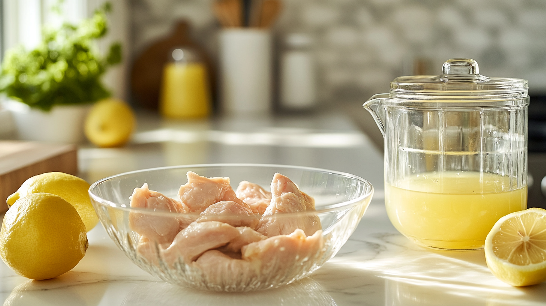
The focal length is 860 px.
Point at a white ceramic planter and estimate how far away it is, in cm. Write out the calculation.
Pixel: (50, 122)
Edges: (14, 118), (82, 125)
Apparent size = √((82 − 14)² + (125 − 118)²) = 68 px
Actual size ≈ 10.9 cm
Distance from the camera = focal length × actual size / apparent size = 860 × 10.9 / 68 = 137.9 cm
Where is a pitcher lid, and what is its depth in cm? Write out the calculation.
Pixel: (458, 82)
Edges: (390, 82), (527, 82)
Apparent size = 527 − 390 = 137 px
Actual size ≈ 11.6 cm
Distance from the camera = focal length × actual size / apparent size = 860 × 11.6 / 137 = 72.8 cm
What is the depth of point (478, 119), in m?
0.73
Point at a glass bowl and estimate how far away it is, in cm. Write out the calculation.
Pixel: (224, 269)
Edges: (104, 227), (357, 223)
Apparent size = √((357 − 104)² + (227 − 223)²) = 253 px
Actual size ≈ 19.1 cm
Distance from the camera = focal length × actual size / apparent size = 860 × 19.1 / 253 = 64.9 cm
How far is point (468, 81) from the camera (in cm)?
73.2
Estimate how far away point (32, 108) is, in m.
1.34
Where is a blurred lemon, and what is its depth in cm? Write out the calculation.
Pixel: (63, 191)
Edges: (24, 181), (98, 217)
Apparent size = √((98 − 24)² + (217 − 181)²) = 82 px
Actual size ≈ 7.3 cm
Distance from the camera = focal length × actual size / apparent size = 860 × 7.3 / 82 = 76.6 cm
